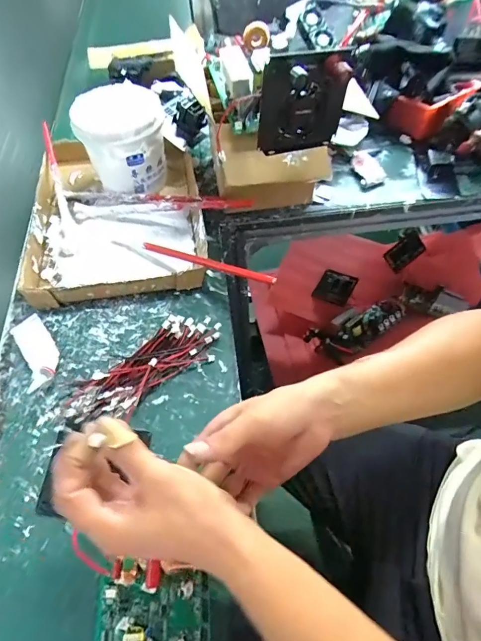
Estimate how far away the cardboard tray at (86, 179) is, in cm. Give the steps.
Endpoints: (24, 247), (207, 247)
Real size: about 27.2 cm
Size in the image = 207 - 24 = 183 px
Focal length: about 380 px
Distance from the camera = focal length * real size / size in the image = 380 * 27.2 / 183 = 56.5 cm
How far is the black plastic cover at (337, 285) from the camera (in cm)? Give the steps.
Endpoints: (318, 282), (352, 294)
Real size: about 9.7 cm
Size in the image = sqrt((352 - 318)^2 + (294 - 282)^2) = 36 px
Distance from the camera = focal length * real size / size in the image = 380 * 9.7 / 36 = 102.4 cm
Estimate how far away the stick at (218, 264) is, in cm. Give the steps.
Endpoints: (143, 245), (275, 281)
Real size: about 17.5 cm
Size in the image = sqrt((275 - 143)^2 + (281 - 245)^2) = 137 px
Distance from the camera = focal length * real size / size in the image = 380 * 17.5 / 137 = 48.5 cm
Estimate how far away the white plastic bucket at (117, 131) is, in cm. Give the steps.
Endpoints: (125, 80), (125, 194)
Real size: about 17.1 cm
Size in the image = 194 - 80 = 114 px
Distance from the camera = focal length * real size / size in the image = 380 * 17.1 / 114 = 57.0 cm
